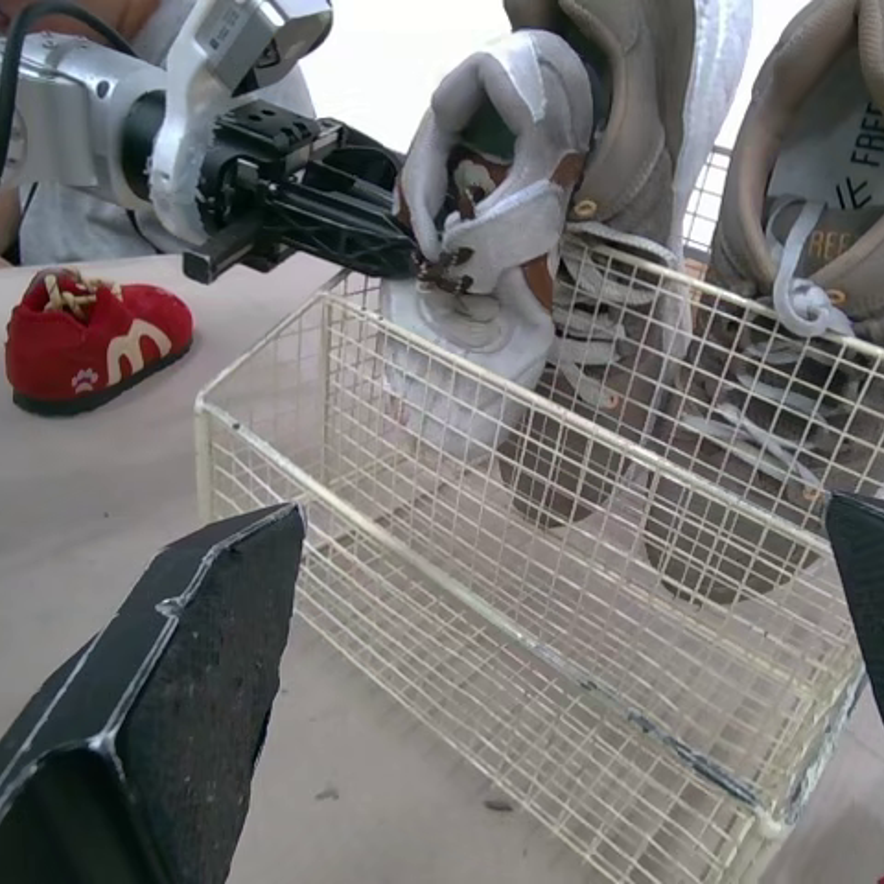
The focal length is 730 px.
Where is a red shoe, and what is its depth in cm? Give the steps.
Location: (89, 339)
Endpoints: (84, 411), (110, 281)
Apparent size = √((110 − 84)² + (411 − 281)²) = 133 px
Actual size ≈ 8.3 cm
Distance from the camera = focal length × actual size ÷ apparent size = 730 × 8.3 ÷ 133 = 45.6 cm
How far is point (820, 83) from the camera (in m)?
0.231
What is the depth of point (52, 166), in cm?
30.2
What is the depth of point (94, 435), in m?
0.421
